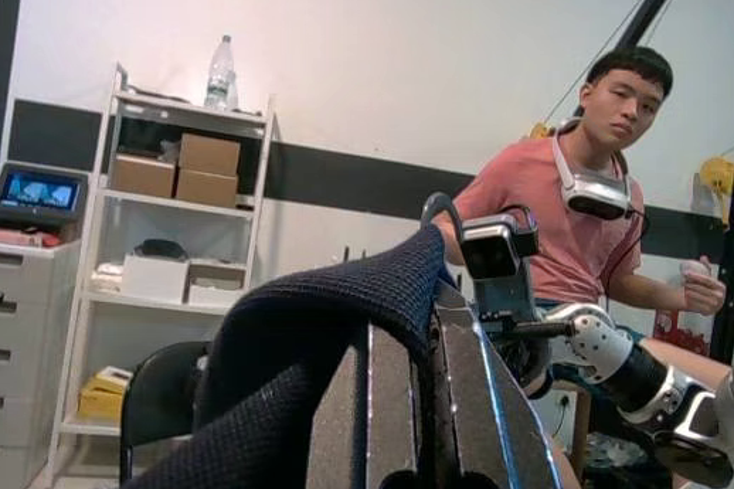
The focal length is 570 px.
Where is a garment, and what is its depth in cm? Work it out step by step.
Position in the image: (581, 247)
Edge pixels: (495, 158), (608, 277)
Apparent span = √((608 - 495)² + (277 - 158)²) = 164 px
Actual span ≈ 33.6 cm
Distance = focal length × actual span / apparent span = 570 × 33.6 / 164 = 116.8 cm
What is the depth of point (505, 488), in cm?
6.2
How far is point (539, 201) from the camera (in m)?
1.103
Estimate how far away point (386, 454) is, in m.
0.067
